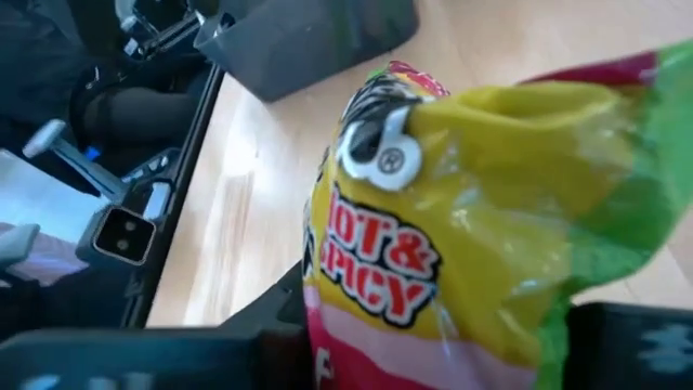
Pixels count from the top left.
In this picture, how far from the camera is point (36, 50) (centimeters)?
Estimated at 102.5 centimeters.
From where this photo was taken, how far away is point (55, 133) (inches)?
Around 41.6 inches.
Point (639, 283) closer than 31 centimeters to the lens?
Yes
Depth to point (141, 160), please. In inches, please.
Approximately 49.8 inches.
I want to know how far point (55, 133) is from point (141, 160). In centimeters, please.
Estimated: 25.9 centimeters.
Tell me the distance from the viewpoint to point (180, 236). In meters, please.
It's about 0.312 meters away.
